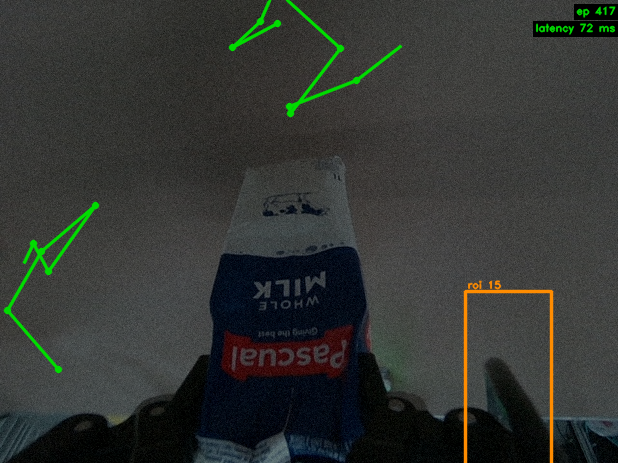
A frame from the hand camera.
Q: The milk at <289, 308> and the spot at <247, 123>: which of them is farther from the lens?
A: The spot at <247, 123>
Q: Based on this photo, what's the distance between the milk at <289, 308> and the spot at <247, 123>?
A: About 8.5 inches
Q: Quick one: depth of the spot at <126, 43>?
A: About 11.0 inches
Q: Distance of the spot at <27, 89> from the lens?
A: About 12.2 inches
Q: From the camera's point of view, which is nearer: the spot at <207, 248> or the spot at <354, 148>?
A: The spot at <354, 148>
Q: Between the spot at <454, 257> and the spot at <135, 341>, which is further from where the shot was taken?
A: The spot at <135, 341>
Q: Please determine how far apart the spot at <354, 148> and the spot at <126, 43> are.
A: About 7.8 inches
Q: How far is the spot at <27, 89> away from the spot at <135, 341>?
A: About 16.3 inches
